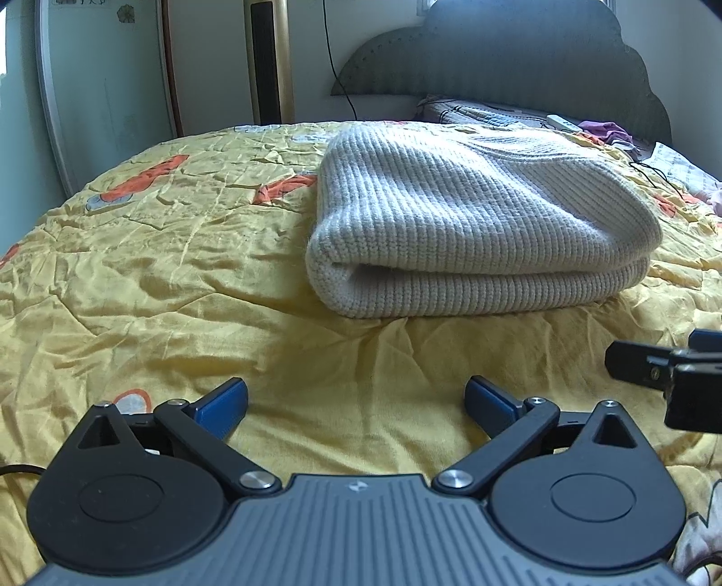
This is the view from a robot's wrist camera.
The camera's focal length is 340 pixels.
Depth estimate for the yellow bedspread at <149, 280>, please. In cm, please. around 22 centimeters
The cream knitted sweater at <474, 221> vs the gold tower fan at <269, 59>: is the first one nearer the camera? yep
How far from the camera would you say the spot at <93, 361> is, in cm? around 16 centimeters
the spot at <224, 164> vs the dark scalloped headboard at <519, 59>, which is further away the dark scalloped headboard at <519, 59>
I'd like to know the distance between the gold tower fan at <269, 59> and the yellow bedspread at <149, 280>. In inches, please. around 37 inches
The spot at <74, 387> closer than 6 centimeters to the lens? nope
